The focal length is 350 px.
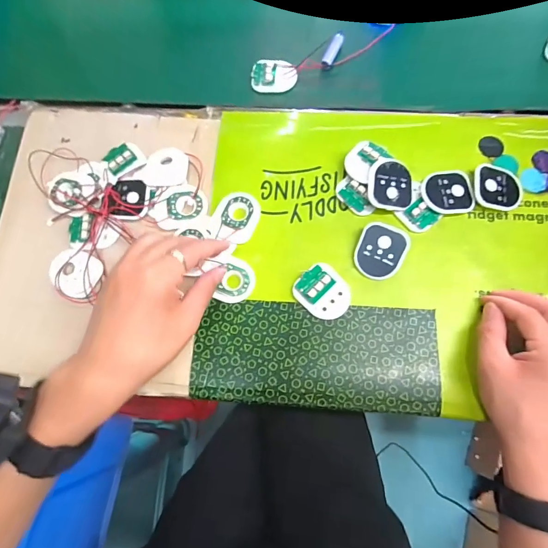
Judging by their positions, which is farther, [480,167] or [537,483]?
[480,167]

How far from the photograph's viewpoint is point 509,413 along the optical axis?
0.29 metres

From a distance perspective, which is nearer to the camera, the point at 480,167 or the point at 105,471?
the point at 480,167

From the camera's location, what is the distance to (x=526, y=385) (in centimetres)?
28.2

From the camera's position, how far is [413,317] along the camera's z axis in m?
0.36

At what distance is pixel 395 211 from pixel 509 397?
0.680ft

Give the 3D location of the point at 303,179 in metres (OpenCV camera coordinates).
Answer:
(0.034, -0.111, 0.409)

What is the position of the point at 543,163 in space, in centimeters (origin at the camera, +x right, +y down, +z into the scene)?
(31.1, -12.8, 40.4)

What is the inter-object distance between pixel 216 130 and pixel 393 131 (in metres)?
0.21

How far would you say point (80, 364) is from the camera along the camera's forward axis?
251 millimetres

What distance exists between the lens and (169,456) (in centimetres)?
89.9

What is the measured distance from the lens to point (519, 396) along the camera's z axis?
28.2 cm

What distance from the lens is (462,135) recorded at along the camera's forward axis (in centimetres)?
41.7

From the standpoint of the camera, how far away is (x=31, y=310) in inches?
15.80

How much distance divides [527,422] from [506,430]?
20 millimetres

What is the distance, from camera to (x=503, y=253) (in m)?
0.39

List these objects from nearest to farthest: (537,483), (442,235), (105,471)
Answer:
(537,483) < (442,235) < (105,471)

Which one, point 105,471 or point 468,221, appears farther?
point 105,471

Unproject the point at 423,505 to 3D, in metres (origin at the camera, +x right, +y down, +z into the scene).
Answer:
(0.412, 0.636, 0.962)

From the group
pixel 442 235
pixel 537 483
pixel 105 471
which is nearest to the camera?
pixel 537 483

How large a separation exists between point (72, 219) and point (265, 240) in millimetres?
226

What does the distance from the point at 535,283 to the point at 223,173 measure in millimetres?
360

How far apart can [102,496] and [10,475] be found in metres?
0.39
